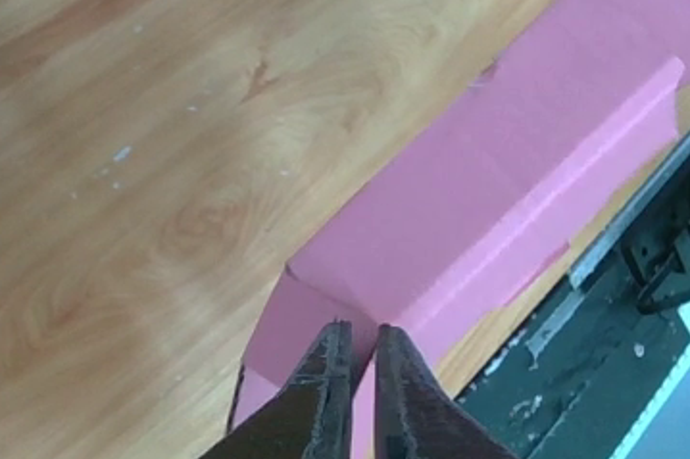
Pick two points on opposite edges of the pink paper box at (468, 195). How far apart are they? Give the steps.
True size ≈ 3.6 cm
Opposite edges: (414, 140), (540, 269)
Size in the image = √((540 - 414)² + (269 - 140)²) = 180 px
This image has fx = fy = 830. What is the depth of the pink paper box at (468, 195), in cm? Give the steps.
Distance = focal length × true size / size in the image = 830 × 3.6 / 180 = 16.6 cm
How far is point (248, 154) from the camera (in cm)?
38.5
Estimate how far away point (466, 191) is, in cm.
15.6
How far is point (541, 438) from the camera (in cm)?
49.6
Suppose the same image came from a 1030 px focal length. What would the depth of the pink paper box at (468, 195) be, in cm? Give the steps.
Distance = focal length × true size / size in the image = 1030 × 3.6 / 180 = 20.6 cm
